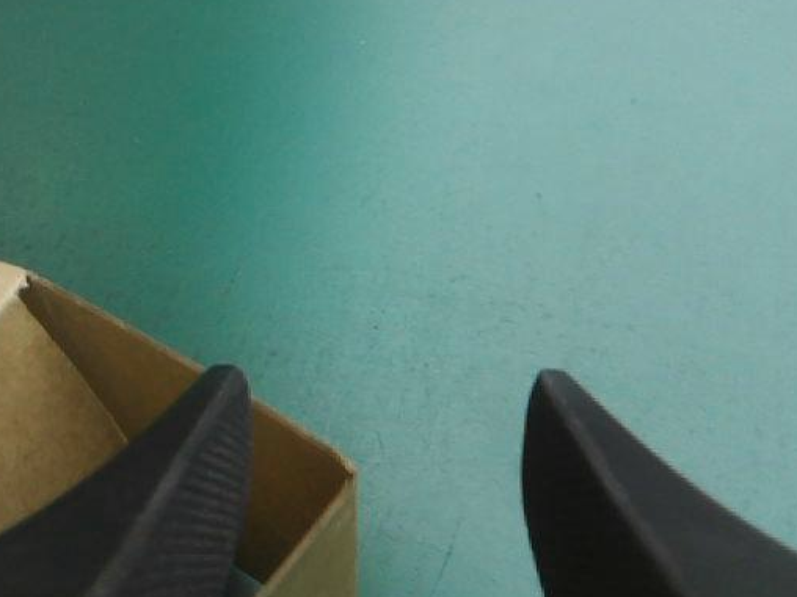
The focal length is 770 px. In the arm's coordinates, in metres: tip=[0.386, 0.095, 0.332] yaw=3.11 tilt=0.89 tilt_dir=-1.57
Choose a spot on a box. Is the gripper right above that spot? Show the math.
Box: pixel (11, 384)
Where the gripper would land: (393, 580)
Error right in the picture ≈ -0.106 m
Error up in the picture ≈ 0.033 m
Picture right, in the arm's axes = (cos(yaw), sin(yaw)) = (cos(3.11), sin(3.11)) = (-1.000, 0.032)
Picture up, in the arm's axes = (-sin(yaw), cos(yaw)) = (-0.032, -1.000)
Move = error right × picture right + error up × picture up = -0.106 × (-1.000, 0.032) + 0.033 × (-0.032, -1.000) = (0.105, -0.036) m
Target = tip + move = (0.386, 0.095) + (0.105, -0.036) = (0.491, 0.059) m
Distance to move = √(0.105² + (-0.036)²) = 0.111 m
Lined up (within 0.02 m)? 0.111 ≥ 0.02, so no
